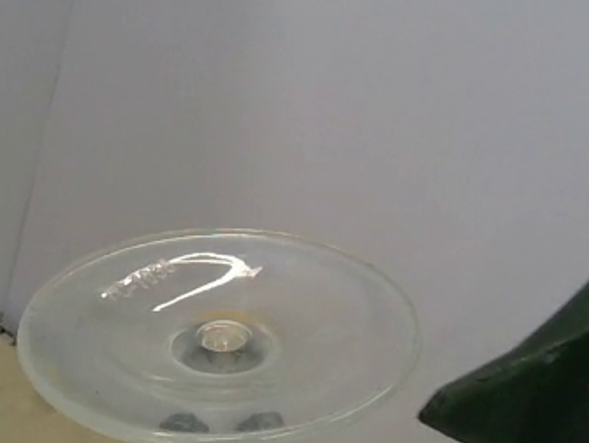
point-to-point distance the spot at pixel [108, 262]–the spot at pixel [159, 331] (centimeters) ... 2.4
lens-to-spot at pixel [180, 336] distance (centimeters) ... 10.9
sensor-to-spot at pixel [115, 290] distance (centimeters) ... 12.0
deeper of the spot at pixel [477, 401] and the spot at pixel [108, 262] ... spot at pixel [477, 401]
